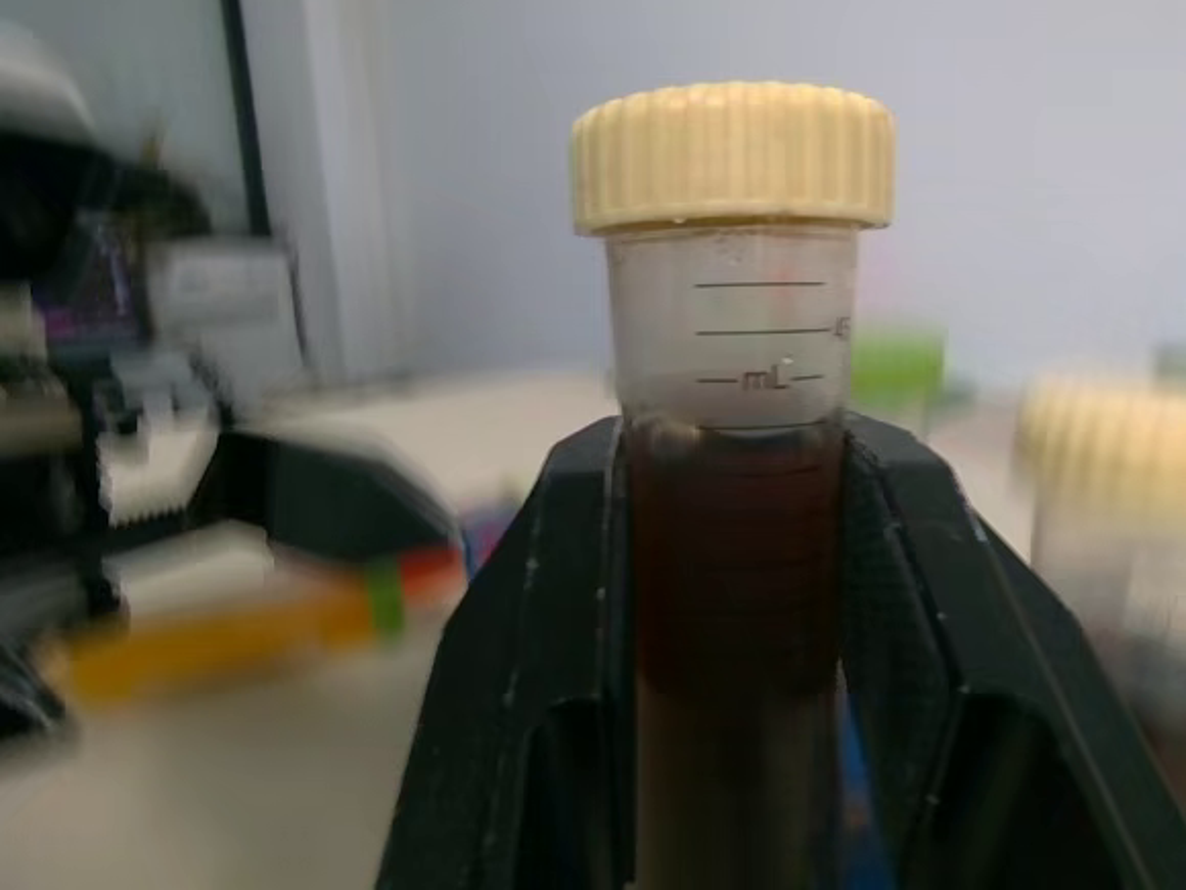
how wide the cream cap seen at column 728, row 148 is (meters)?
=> 0.011 meters.
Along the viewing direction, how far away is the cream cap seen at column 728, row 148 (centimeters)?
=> 6.9 centimeters.
